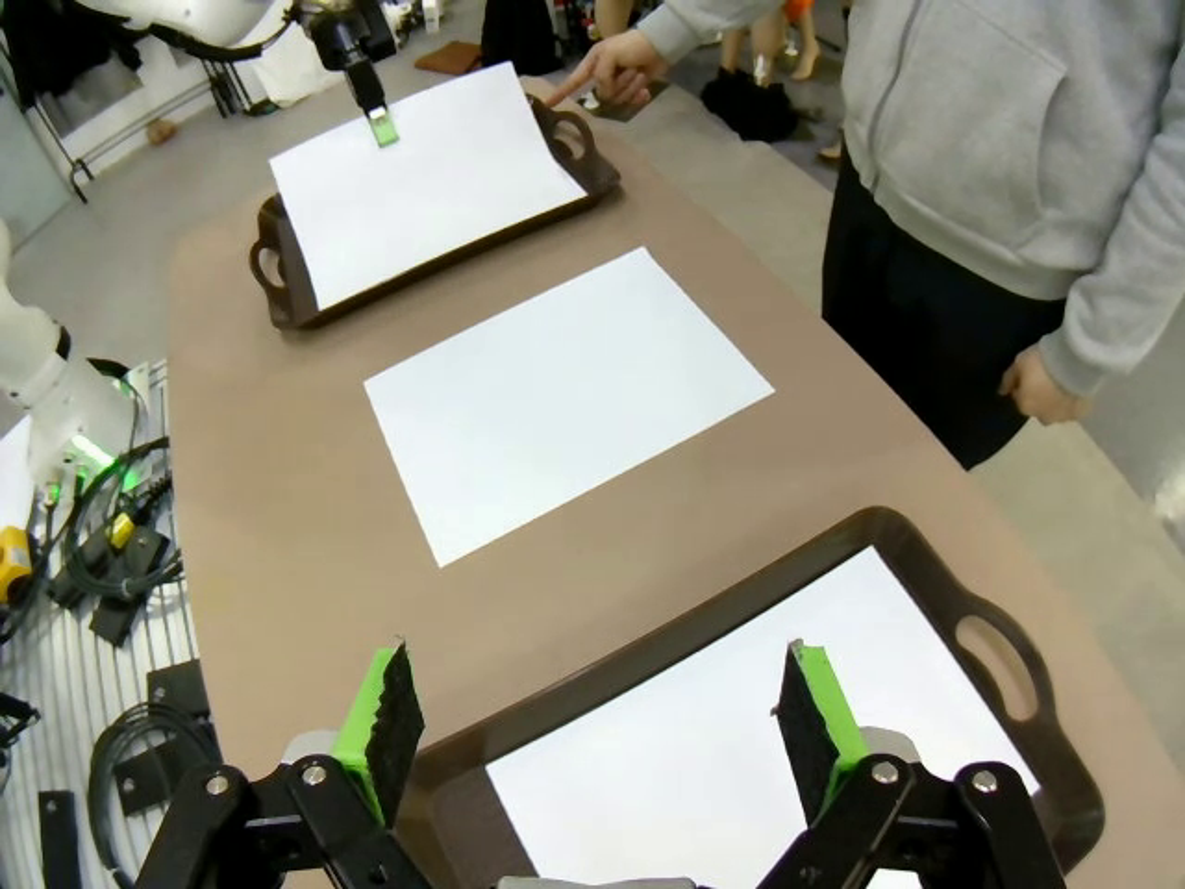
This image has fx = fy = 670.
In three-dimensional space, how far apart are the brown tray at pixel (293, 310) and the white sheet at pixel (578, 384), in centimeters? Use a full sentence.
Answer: The 3D distance between the brown tray at pixel (293, 310) and the white sheet at pixel (578, 384) comes to 33.6 cm.
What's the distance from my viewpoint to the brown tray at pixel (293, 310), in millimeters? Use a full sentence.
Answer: In camera coordinates, the brown tray at pixel (293, 310) has a depth of 645 mm.
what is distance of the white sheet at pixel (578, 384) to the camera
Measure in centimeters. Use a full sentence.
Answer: The camera sees the white sheet at pixel (578, 384) at a depth of 54.7 cm.
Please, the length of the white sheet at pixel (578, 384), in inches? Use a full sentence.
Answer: Along its longest axis, the white sheet at pixel (578, 384) measures 11.5 in.
